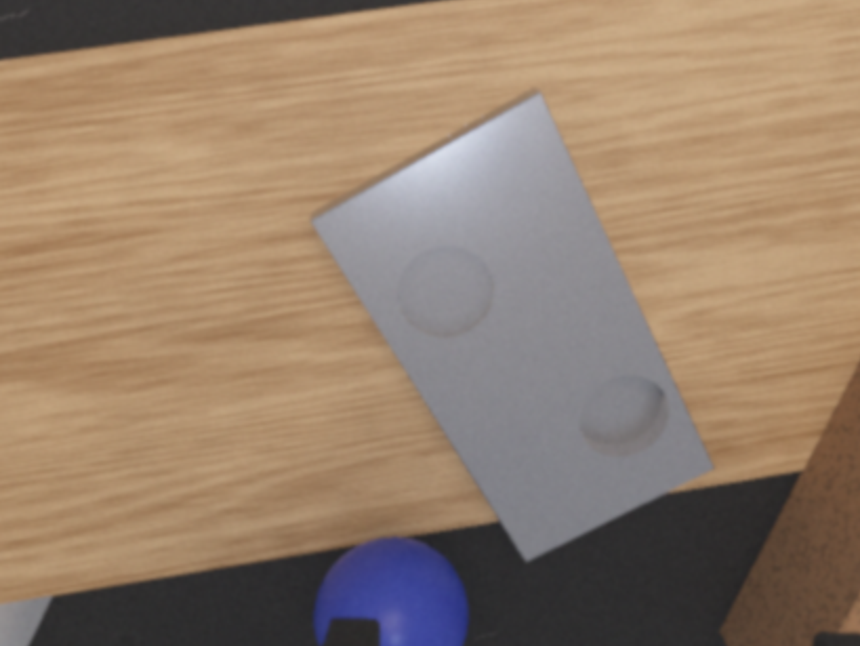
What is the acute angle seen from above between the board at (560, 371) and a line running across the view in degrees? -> 61
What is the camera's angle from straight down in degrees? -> 22
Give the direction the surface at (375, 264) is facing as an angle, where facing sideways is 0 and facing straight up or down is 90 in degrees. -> 90
